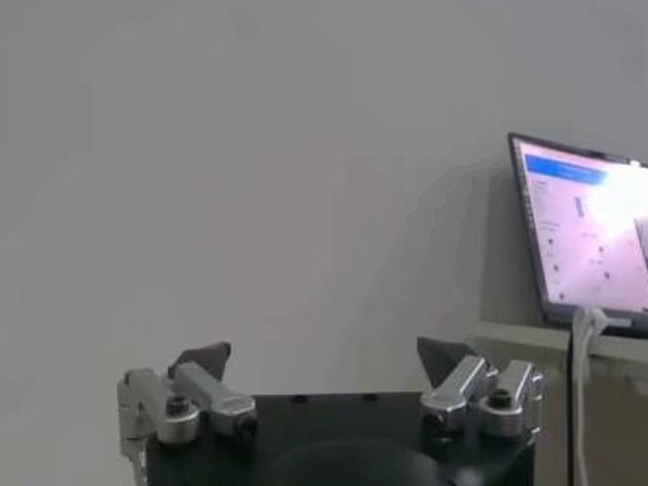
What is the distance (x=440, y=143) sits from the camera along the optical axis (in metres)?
0.675

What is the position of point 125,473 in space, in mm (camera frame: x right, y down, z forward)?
(-212, 245, 524)

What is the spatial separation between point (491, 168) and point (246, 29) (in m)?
0.377

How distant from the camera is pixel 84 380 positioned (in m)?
0.516

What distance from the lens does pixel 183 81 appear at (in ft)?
1.819

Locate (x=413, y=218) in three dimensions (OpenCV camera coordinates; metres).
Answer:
(0.117, -0.032, 0.656)

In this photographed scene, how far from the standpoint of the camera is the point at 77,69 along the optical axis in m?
0.510

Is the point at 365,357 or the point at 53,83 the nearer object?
the point at 53,83

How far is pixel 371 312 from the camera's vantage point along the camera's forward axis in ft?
2.067

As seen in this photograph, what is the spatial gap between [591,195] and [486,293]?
191 millimetres

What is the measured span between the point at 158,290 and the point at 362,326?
250 mm

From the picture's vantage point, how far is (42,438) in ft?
1.642

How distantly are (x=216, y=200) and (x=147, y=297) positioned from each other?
132 mm

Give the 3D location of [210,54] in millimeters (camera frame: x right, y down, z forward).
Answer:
(-130, -216, 566)

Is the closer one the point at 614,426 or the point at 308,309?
the point at 614,426

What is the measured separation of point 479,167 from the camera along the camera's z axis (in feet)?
2.279

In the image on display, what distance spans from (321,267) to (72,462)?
1.118 ft

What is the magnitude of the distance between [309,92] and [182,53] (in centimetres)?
15.5

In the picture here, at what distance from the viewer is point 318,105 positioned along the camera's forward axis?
24.19 inches

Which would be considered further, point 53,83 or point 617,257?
point 617,257

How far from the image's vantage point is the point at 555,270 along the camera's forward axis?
1.947 feet
